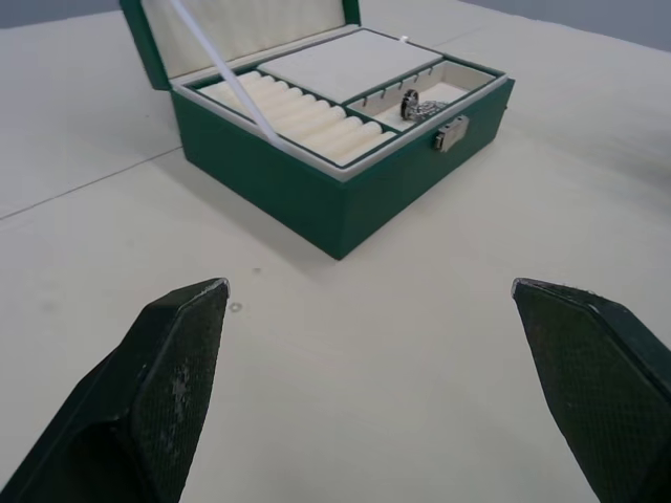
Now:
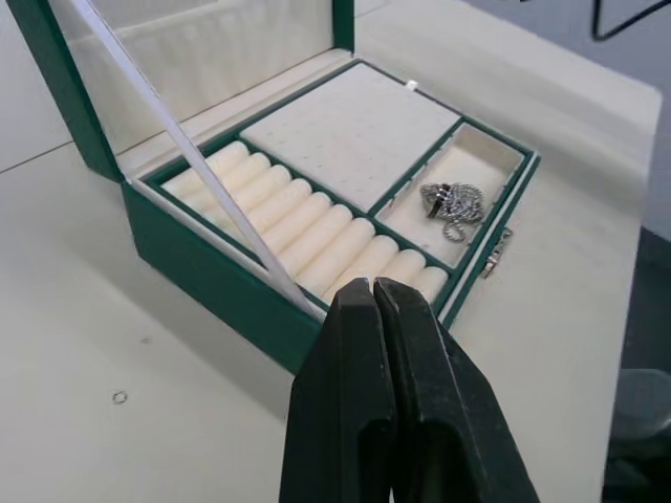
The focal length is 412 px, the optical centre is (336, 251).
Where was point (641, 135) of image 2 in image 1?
out of view
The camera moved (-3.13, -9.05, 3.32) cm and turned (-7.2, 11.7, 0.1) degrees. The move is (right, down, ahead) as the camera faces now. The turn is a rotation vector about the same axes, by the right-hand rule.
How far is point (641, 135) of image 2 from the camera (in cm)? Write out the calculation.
Same point in image 1: out of view, so can't triangulate
Depth by eye ≈ 47.8 cm
